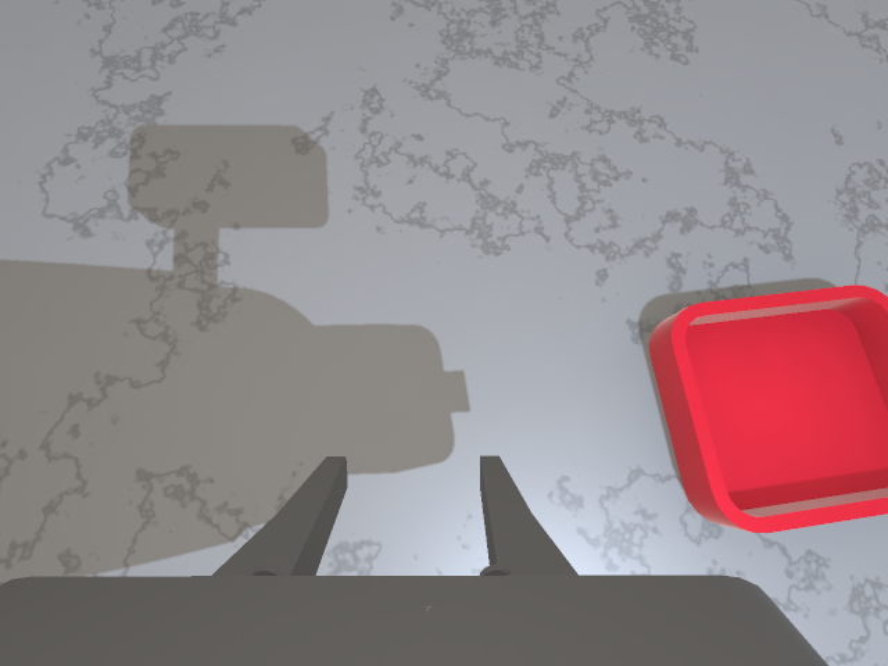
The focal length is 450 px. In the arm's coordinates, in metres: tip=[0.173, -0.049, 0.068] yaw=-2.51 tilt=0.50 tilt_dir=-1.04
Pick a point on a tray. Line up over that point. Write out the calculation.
Tray: at (779, 407)
Going straight down, the gripper lands at: (415, 465)
Gap right in the image ≈ 0.163 m
Gap up in the image ≈ 0.025 m
Image right, in the arm's axes = (cos(yaw), sin(yaw)) = (cos(-2.51), sin(-2.51)) = (-0.807, -0.590)
Image up, in the arm's axes = (-sin(yaw), cos(yaw)) = (0.590, -0.807)
Move = gap right × image right + gap up × image up = 0.163 × (-0.807, -0.590) + 0.025 × (0.590, -0.807) = (-0.117, -0.116) m
New position = tip + move = (0.173, -0.049) + (-0.117, -0.116) = (0.056, -0.165) m
Length of the move = √((-0.117)² + (-0.116)²) = 0.165 m
Already lined up (within 0.02 m)? 0.165 ≥ 0.02, so no
